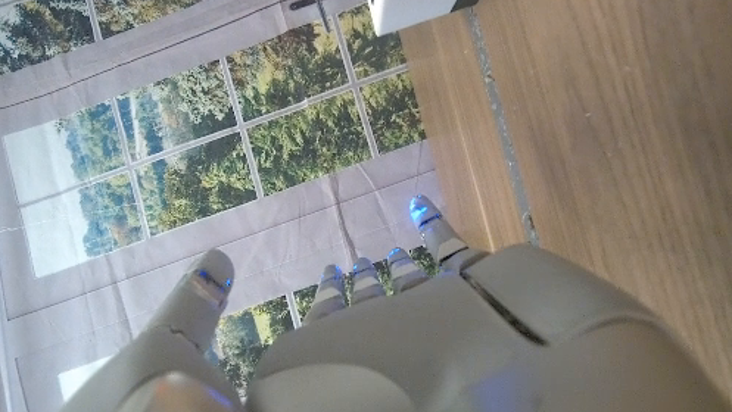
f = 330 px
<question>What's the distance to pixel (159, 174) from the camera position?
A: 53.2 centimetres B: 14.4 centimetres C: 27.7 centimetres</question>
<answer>A</answer>
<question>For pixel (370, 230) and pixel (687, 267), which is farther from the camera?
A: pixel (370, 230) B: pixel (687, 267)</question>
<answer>A</answer>
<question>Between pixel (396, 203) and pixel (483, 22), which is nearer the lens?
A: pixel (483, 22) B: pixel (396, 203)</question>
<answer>A</answer>
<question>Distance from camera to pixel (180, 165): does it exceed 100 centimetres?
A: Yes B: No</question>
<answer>B</answer>
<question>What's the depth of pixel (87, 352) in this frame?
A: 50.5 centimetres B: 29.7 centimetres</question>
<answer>A</answer>
